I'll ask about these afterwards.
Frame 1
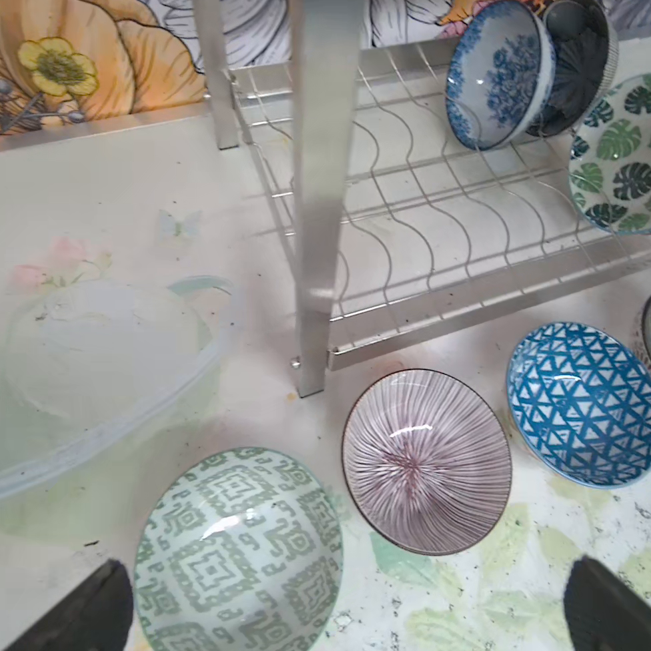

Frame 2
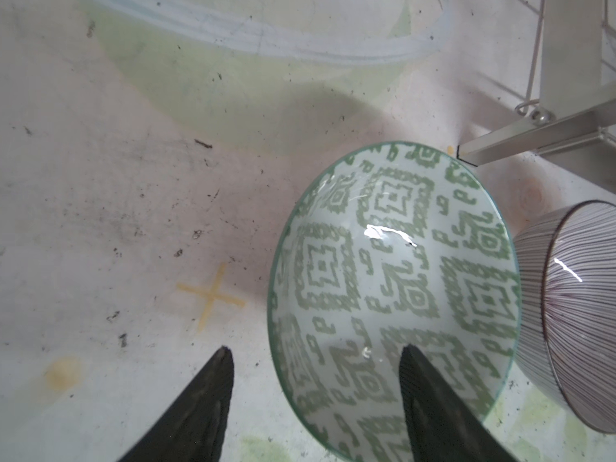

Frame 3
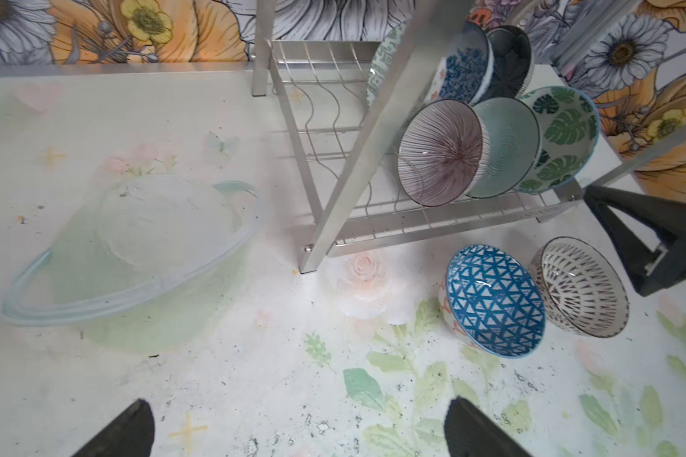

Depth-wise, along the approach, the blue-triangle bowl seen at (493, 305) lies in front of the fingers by 9.2 in.
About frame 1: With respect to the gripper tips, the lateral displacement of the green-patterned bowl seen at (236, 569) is 2.9 in left.
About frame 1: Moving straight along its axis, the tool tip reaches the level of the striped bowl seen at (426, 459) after 7.9 in.
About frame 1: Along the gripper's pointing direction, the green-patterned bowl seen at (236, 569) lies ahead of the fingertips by 5.6 in.
